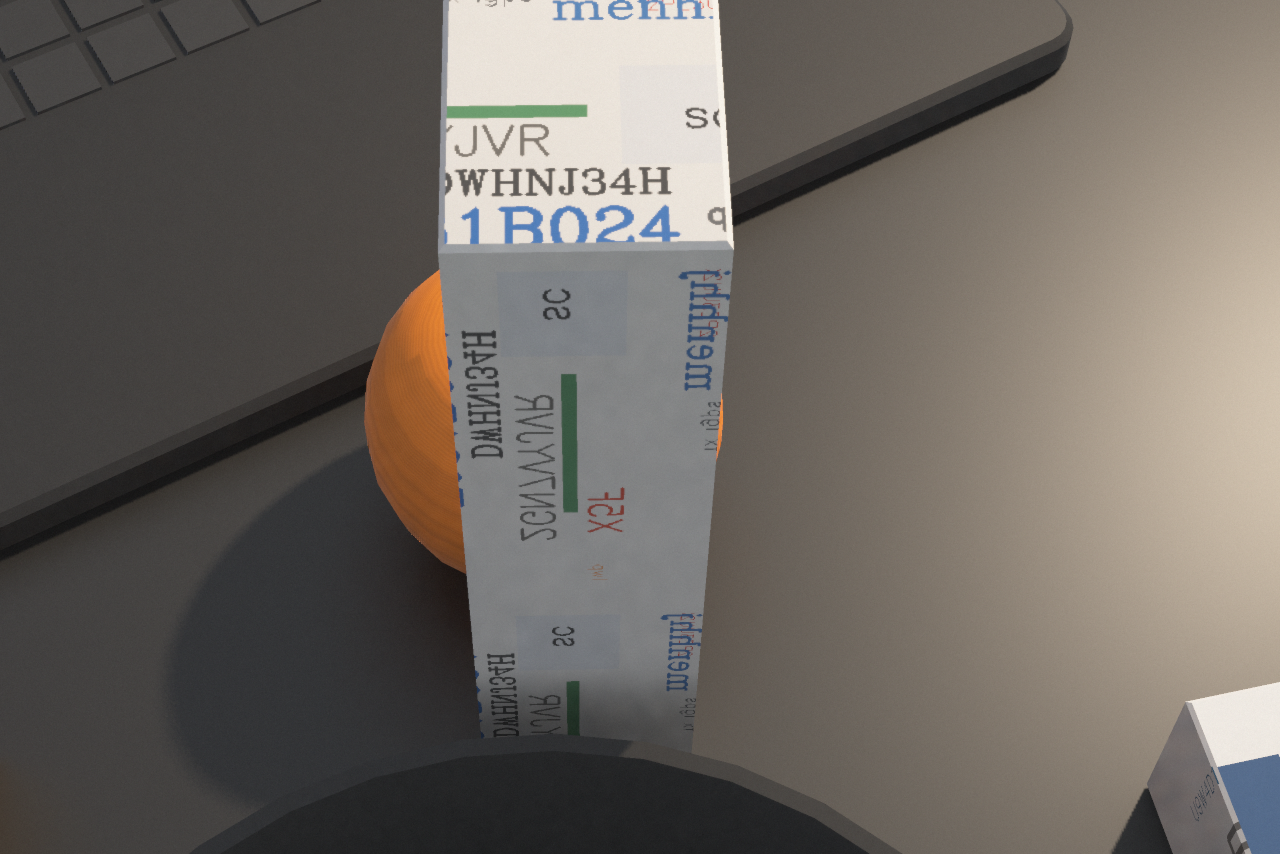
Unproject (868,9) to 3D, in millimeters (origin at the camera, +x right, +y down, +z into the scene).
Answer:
(55, -101, 576)

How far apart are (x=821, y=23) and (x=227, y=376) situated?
0.169 m

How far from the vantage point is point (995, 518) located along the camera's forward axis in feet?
1.681

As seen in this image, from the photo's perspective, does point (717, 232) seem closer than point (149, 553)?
Yes

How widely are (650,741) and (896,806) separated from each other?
0.281 ft

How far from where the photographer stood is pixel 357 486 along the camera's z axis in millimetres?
514

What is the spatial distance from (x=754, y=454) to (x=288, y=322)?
10.6cm

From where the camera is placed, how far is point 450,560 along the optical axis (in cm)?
47.5

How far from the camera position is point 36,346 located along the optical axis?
20.38 inches

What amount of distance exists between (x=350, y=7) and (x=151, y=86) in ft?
0.170

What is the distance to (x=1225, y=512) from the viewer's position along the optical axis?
1.687 ft

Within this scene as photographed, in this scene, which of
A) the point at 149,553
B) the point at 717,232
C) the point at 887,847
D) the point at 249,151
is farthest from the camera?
the point at 249,151

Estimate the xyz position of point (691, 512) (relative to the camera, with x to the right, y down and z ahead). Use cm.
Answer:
(0.7, 1.2, 34.4)

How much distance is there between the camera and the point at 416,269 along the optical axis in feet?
1.741

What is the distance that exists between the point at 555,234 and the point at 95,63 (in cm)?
30.2

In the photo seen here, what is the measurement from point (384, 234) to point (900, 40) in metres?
0.134

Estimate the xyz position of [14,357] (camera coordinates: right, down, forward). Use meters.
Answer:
(-0.136, -0.015, 0.516)

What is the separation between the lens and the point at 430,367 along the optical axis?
1.499 feet

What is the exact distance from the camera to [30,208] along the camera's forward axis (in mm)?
538

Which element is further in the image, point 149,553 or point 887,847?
point 149,553

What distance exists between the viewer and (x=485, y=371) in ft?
1.025

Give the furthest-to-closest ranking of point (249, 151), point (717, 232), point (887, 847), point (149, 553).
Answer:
point (249, 151) → point (149, 553) → point (887, 847) → point (717, 232)
